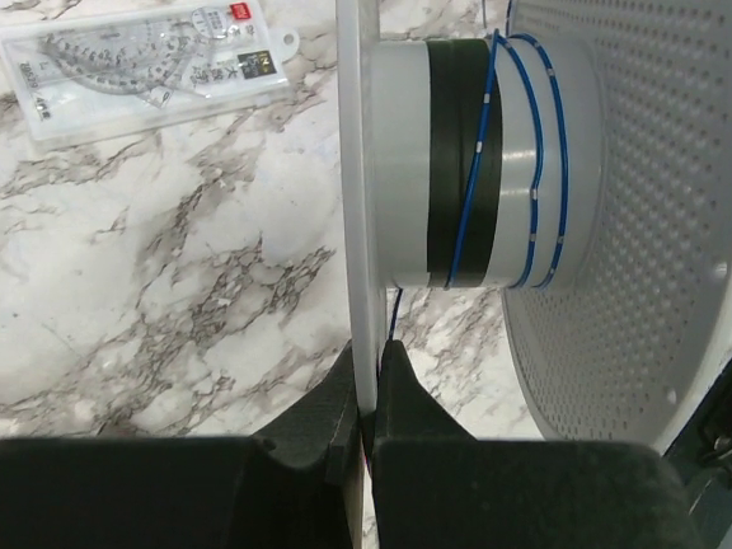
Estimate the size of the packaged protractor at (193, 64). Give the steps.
Actual size ≈ 18.7 cm
Opposite edges: (15, 88), (294, 51)
Size in pixels = sqrt((294 - 15)^2 + (88 - 51)^2) = 281 px
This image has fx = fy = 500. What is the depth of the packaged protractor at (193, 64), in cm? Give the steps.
Depth = focal length * actual size / size in pixels = 500 * 18.7 / 281 = 33.3 cm
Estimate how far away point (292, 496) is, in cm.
4.6
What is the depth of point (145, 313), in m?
0.34
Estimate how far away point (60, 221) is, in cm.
32.4
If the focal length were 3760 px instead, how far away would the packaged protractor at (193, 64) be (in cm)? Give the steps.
Depth = focal length * actual size / size in pixels = 3760 * 18.7 / 281 = 250.2 cm
